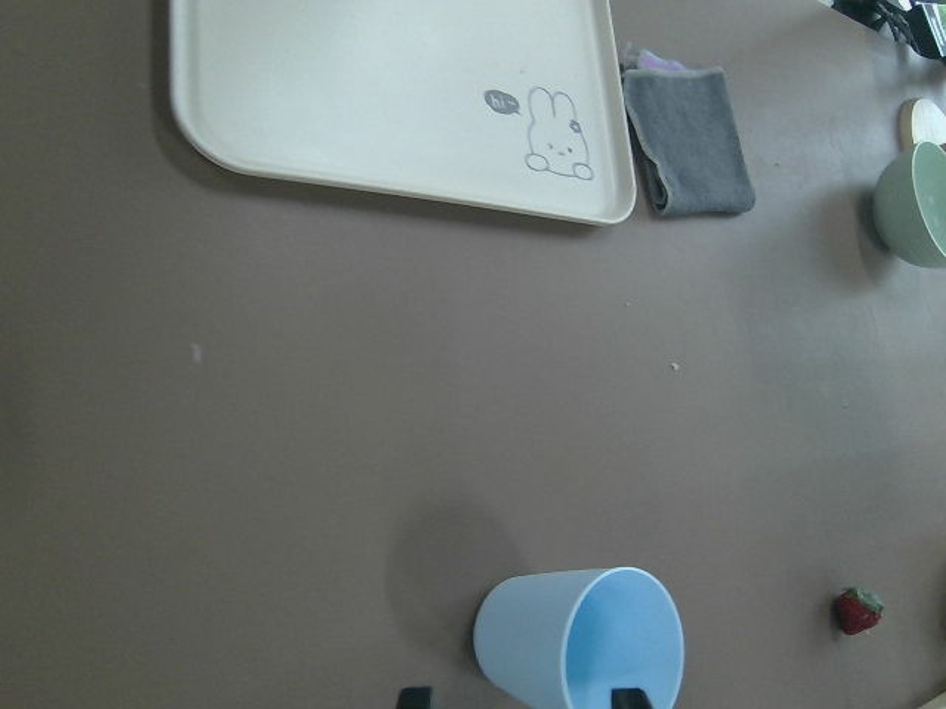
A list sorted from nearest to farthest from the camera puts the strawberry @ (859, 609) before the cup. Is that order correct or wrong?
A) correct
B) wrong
B) wrong
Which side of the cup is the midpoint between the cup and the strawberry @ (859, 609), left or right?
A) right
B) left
A) right
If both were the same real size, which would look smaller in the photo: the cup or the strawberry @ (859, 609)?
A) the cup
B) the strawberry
B) the strawberry
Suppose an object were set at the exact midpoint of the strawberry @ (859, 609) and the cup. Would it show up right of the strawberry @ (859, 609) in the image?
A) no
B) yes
A) no
